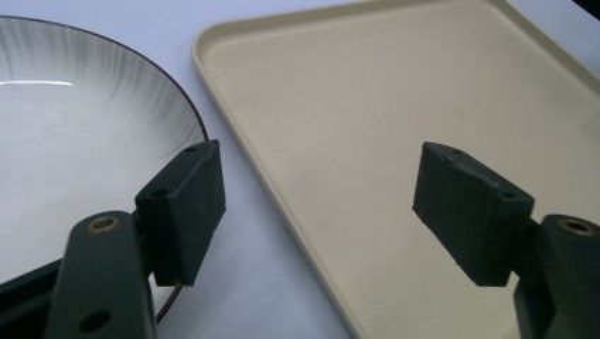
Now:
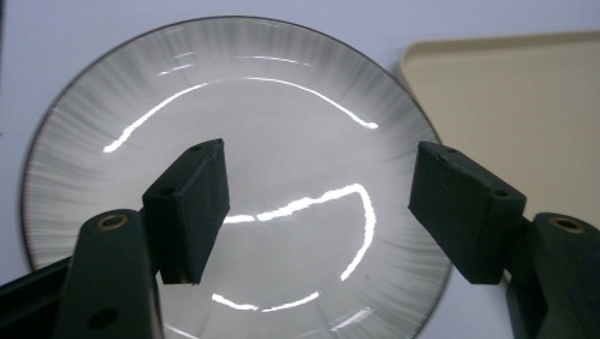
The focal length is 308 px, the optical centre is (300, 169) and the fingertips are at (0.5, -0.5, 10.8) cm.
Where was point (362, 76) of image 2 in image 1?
[127, 67]
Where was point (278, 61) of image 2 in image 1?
[23, 62]
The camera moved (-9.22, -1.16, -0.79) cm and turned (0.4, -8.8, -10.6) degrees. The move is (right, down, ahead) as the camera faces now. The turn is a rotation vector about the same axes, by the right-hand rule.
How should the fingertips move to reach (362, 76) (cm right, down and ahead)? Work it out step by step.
In image 1: (127, 67)
Lens distortion: small
Without the rotation = (127, 67) rotated by (-0.4, 8.8, 10.6) degrees = (204, 52)
Parallax in x = 204 - 362 = -158 px
Pixels from centre = 204 - 300 = -96 px
Depth = (focal length * move right - pixels from centre * move ahead) / parallax = (308 * (-9.22) - (-96) * (-0.79)) / (-158) = (-2839.76 - 75.84) / (-158) = -2915.6 / (-158) = 18.5 cm
Right of the camera = (x - centre x) * depth / focal length = (362 - 300) * 18.5 / 308 = 3.7 cm
Down from the camera = (y - centre y) * depth / focal length = (76 - 169) * 18.5 / 308 = -5.6 cm
Offset = (right, down, depth) - fingertips = (3.7, -5.6, 18.5) - (0.5, -0.5, 10.8) = (3.2, -5.1, 7.7) cm
Between the fingers? no
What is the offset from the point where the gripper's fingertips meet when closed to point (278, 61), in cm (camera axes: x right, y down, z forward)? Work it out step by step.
In image 1: (23, 62)
Lens distortion: small
Without the rotation = (23, 62) rotated by (-0.4, 8.8, 10.6) degrees = (120, 36)
Parallax in x = 120 - 278 = -158 px
Pixels from centre = 120 - 300 = -180 px
Depth = (focal length * move right - pixels from centre * move ahead) / parallax = (308 * (-9.22) - (-180) * (-0.79)) / (-158) = (-2839.76 - 142.2) / (-158) = -2981.96 / (-158) = 18.9 cm
Right of the camera = (x - centre x) * depth / focal length = (278 - 300) * 18.9 / 308 = -1.3 cm
Down from the camera = (y - centre y) * depth / focal length = (61 - 169) * 18.9 / 308 = -6.6 cm
Offset = (right, down, depth) - fingertips = (-1.3, -6.6, 18.9) - (0.5, -0.5, 10.8) = (-1.8, -6.1, 8.1) cm
Between the fingers? no
